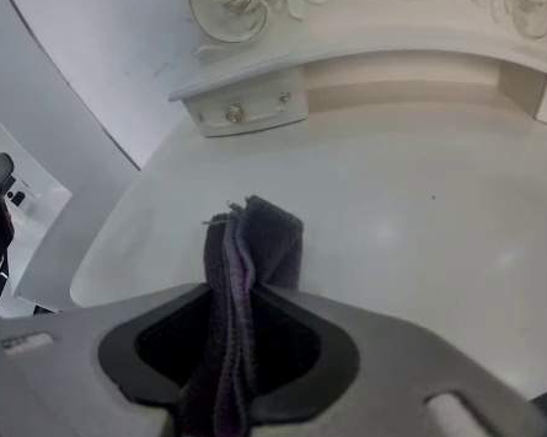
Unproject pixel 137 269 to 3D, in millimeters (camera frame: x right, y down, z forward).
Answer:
(-144, 61, 167)

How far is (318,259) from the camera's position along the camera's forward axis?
0.456ft

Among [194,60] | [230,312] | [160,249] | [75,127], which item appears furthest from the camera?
[75,127]

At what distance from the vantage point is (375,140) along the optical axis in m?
0.19

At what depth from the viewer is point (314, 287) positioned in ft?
0.42

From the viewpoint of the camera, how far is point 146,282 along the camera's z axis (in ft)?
0.51

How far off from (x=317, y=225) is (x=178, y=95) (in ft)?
0.76

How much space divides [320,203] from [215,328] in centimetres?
12.3

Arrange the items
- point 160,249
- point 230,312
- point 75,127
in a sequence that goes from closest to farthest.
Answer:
point 230,312 → point 160,249 → point 75,127

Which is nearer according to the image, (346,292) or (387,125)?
(346,292)

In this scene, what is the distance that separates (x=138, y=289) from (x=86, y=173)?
1.828ft

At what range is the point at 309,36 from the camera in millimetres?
208

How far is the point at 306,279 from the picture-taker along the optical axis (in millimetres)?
133

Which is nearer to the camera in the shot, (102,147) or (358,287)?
(358,287)

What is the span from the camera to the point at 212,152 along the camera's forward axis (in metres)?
0.25

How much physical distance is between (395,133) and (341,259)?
159mm

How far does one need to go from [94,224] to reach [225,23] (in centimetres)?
67.0

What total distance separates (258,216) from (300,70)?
0.600 ft

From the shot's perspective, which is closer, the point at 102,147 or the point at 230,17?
the point at 230,17

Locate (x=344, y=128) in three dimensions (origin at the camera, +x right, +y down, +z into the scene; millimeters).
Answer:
(90, -105, 208)

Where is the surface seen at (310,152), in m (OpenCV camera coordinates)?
(0.042, -0.071, 0.199)

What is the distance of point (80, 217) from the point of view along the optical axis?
0.39 metres

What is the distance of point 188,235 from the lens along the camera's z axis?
0.18m
